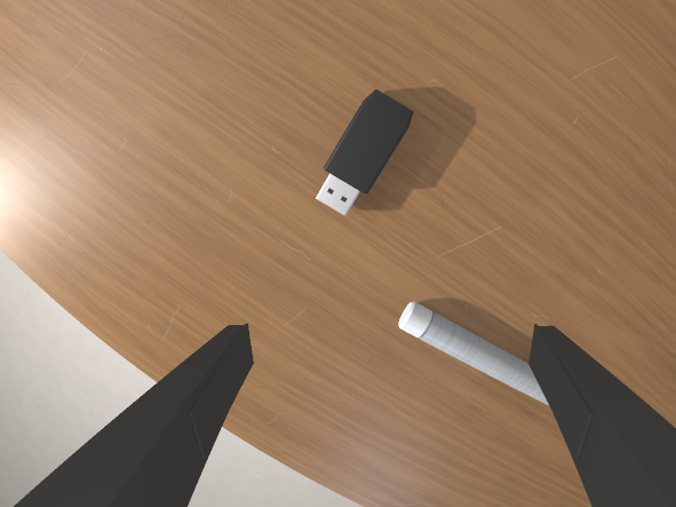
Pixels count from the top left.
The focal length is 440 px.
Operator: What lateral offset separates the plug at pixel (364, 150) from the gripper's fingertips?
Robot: 10 mm left.
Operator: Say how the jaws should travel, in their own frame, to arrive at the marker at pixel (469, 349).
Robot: 33 mm right, 33 mm down and 57 mm forward.
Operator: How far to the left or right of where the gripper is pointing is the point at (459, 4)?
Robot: 26 mm right.
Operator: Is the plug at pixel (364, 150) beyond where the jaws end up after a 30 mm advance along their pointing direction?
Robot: Yes.
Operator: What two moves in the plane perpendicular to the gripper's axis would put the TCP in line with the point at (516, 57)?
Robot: 49 mm right and 85 mm up.
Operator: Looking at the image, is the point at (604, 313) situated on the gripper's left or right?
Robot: Right.
